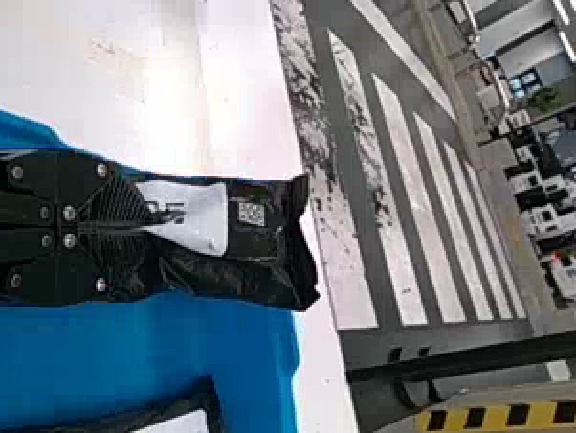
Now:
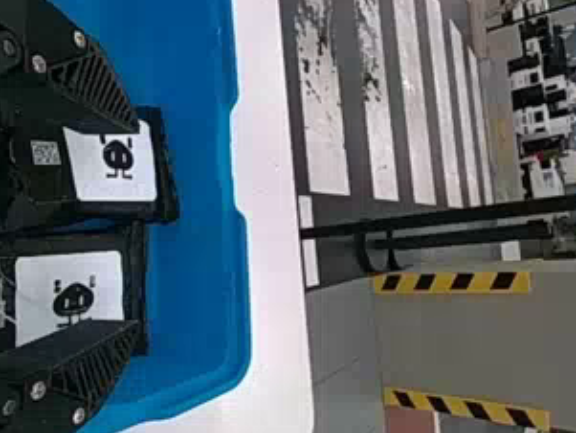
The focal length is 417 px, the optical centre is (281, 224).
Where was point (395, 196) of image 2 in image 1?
[423, 319]
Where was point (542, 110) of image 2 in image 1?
[548, 209]
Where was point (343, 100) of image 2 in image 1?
[358, 231]
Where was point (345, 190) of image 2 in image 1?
[372, 322]
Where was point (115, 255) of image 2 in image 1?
out of view
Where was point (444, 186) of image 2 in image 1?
[470, 299]
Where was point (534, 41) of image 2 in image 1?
[524, 148]
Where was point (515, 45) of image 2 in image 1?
[508, 154]
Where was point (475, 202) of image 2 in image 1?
[503, 307]
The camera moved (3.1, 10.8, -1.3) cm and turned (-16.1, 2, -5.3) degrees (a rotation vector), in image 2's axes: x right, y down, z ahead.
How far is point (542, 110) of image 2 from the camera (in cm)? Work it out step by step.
In image 1: (548, 209)
Lens distortion: small
Corrected for the turn = (548, 209) rotated by (16.1, -2, 5.3) degrees = (544, 114)
Parallax in y = 114 - 110 = 4 px, too small to triangulate
Depth by eye ≈ 668.0 cm
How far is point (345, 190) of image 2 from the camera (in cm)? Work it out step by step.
In image 1: (372, 322)
Lens distortion: small
Corrected for the turn = (372, 322) rotated by (16.1, -2, 5.3) degrees = (351, 210)
Parallax in y = 210 - 190 = 20 px
Pixels from centre = 210 - 224 = -14 px
Depth = (focal length · move down - pixels from centre · move ahead) / parallax = (417 · 10.8 - (-14) · (-1.3)) / 20 = (4503.6 - 18.2) / 20 = 4485.4 / 20 = 224.3 cm
